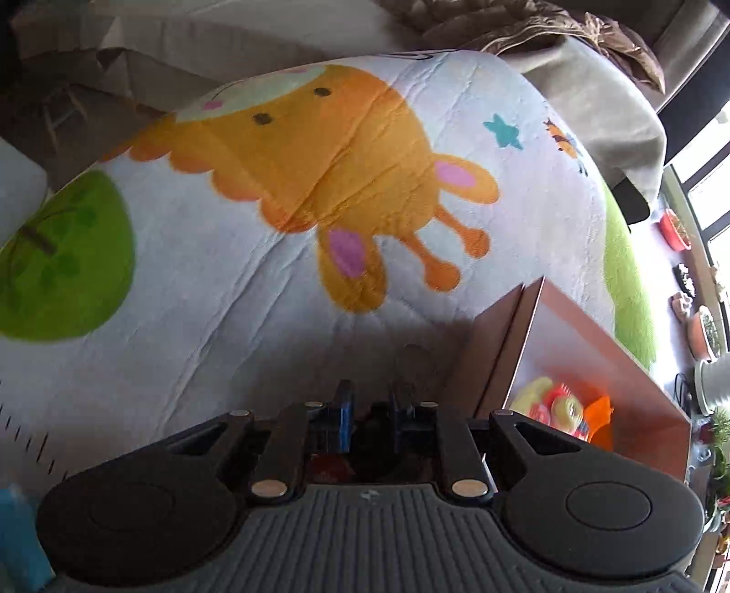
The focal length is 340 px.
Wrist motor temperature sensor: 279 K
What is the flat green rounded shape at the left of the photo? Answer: It is a cartoon tree printed on the white fabric.
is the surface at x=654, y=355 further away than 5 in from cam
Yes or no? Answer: yes
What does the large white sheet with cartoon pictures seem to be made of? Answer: Quilted or padded fabric
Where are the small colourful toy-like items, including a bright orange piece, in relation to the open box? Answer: Inside the box
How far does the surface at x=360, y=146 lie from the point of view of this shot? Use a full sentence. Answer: From where the picture was taken, the surface at x=360, y=146 is about 9.5 in away.
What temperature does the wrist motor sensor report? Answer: 279 K
